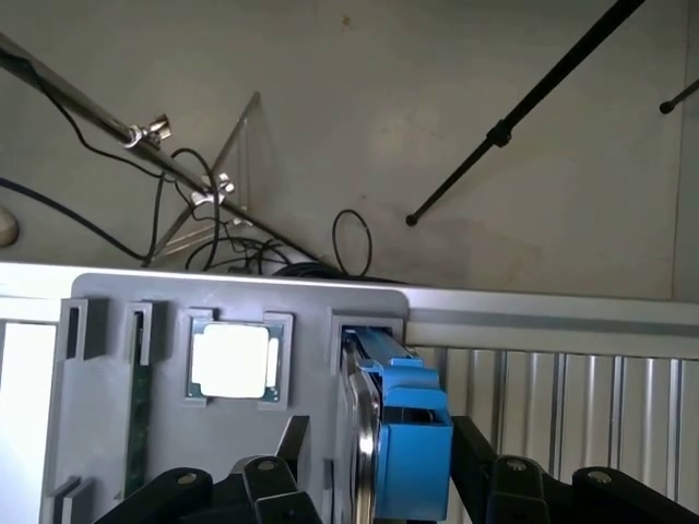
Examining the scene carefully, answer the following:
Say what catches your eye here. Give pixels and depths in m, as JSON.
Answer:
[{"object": "disk", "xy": [364, 448], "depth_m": 0.124}, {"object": "grey plastic holder", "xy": [110, 361], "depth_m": 0.260}, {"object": "thin green memory stick", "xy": [137, 438], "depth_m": 0.253}, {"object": "square silver chip", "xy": [232, 364], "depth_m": 0.253}]

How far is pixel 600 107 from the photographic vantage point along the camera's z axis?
119.3 cm

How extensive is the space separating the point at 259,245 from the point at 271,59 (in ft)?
1.663

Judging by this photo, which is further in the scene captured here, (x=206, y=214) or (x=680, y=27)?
(x=680, y=27)

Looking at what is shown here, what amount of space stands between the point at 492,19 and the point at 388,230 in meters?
0.670

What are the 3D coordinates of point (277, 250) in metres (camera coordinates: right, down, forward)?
(-0.177, -0.041, 1.075)

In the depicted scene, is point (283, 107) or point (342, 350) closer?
point (342, 350)

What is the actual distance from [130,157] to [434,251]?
2.724 ft

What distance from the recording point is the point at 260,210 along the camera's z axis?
3.655 feet

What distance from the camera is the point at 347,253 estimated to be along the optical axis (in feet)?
3.682

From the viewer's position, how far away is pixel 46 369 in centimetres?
26.6

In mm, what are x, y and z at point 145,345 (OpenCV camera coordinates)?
(-116, 45, 244)

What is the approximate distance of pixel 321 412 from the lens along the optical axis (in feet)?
0.873

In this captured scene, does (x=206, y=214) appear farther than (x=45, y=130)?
No

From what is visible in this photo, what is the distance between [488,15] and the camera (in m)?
1.189

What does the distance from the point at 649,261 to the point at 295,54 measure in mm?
1121

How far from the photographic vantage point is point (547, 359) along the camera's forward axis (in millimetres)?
283

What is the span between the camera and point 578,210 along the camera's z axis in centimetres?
117.1
